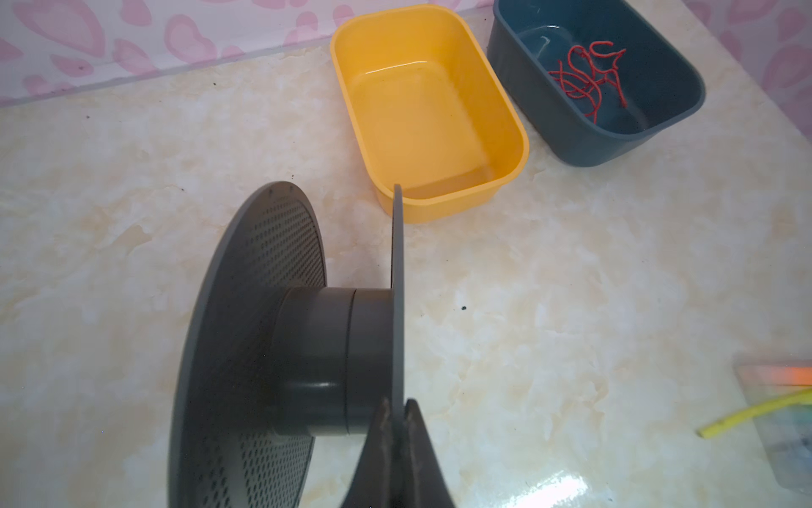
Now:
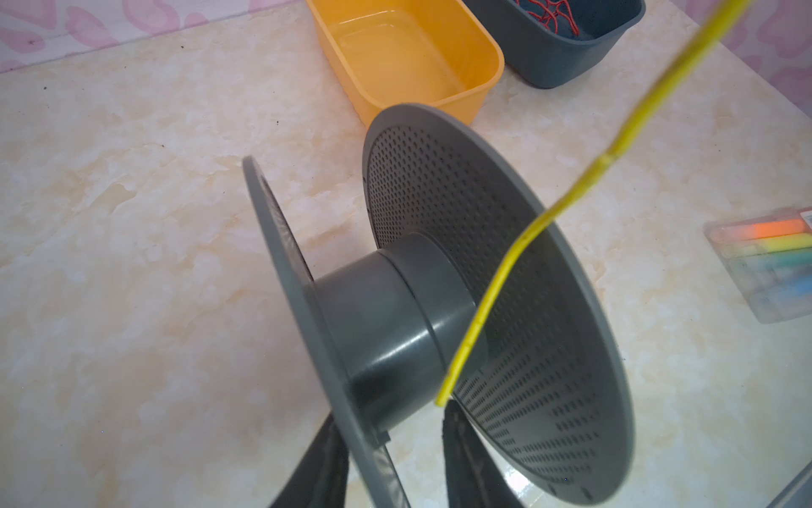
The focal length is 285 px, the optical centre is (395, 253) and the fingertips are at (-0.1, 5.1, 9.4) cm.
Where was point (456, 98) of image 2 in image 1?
[469, 193]
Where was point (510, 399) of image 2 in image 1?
out of view
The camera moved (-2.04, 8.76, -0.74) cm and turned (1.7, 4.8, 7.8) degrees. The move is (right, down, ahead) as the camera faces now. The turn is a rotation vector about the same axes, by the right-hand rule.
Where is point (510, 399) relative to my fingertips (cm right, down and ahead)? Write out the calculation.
Same point in image 1: out of view, so can't triangulate
Depth ≈ 11.6 cm
Right of the camera ≈ 4.7 cm
Down from the camera ≈ 5.6 cm
From the fingertips = (right, down, depth) − fingertips = (4.7, 5.6, 11.6) − (-0.1, 5.1, 9.4) = (4.8, 0.5, 2.2) cm
Between the fingers? no
